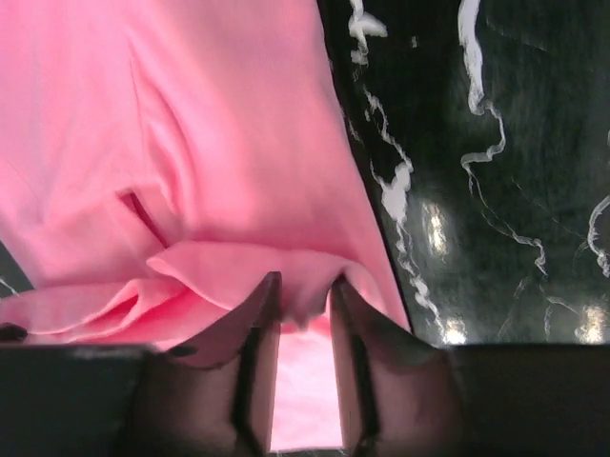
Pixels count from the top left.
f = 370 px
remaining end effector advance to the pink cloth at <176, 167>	5.2 centimetres.
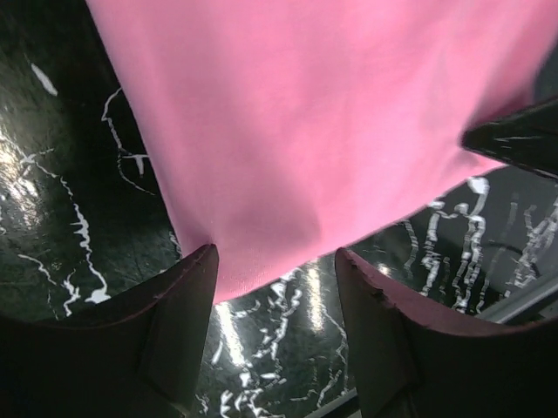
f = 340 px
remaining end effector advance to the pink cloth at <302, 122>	4.8 centimetres.
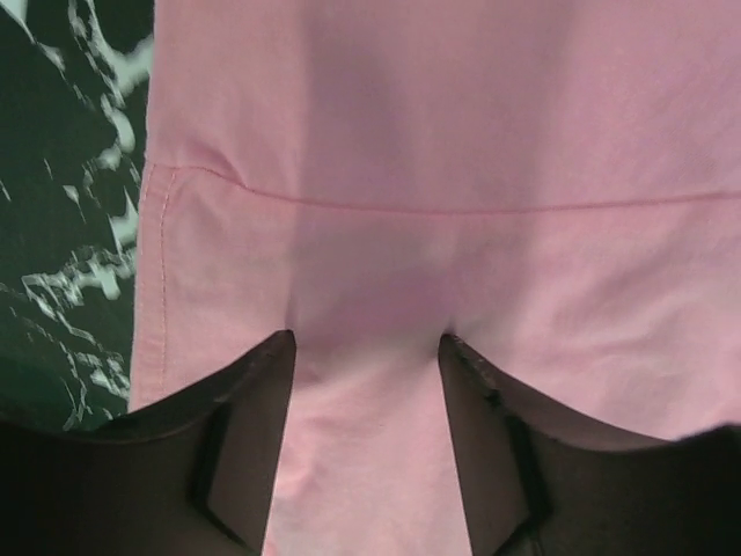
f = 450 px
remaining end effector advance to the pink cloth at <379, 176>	2.3 centimetres.
